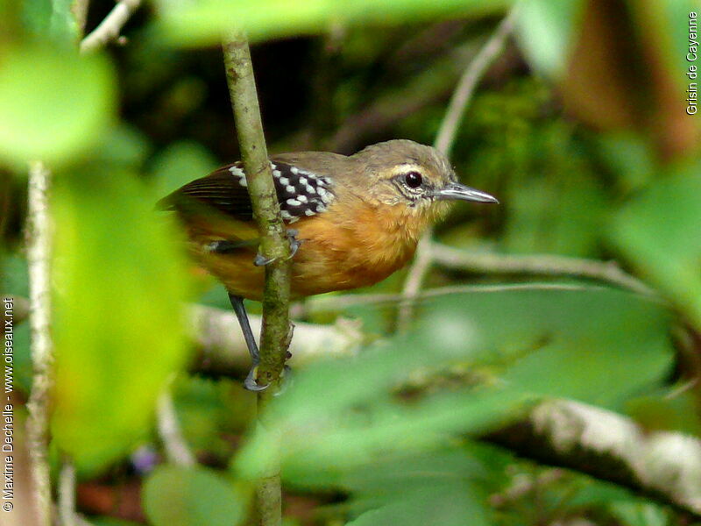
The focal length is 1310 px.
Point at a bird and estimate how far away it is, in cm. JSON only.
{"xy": [319, 218], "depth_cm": 35.4}
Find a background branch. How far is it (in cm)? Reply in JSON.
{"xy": [447, 144], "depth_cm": 44.6}
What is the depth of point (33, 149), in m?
0.176
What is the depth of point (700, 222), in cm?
17.8
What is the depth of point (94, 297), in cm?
18.1
